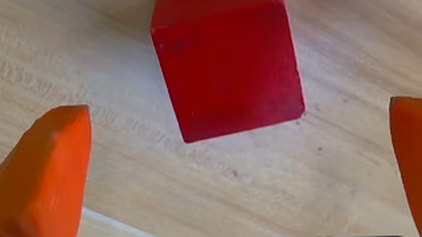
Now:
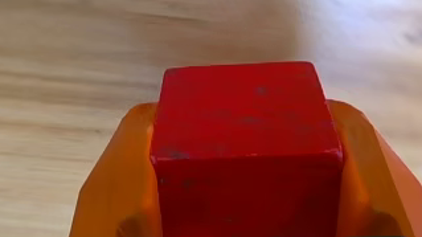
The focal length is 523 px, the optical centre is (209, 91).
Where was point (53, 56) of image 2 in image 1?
out of view
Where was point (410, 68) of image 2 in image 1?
out of view
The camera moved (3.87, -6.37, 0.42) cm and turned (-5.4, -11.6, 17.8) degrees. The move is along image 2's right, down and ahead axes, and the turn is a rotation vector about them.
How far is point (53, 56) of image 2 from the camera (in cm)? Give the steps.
In image 1: out of view, so can't triangulate
Depth ≈ 16.8 cm
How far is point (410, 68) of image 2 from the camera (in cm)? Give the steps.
In image 1: out of view, so can't triangulate
Depth ≈ 16.9 cm
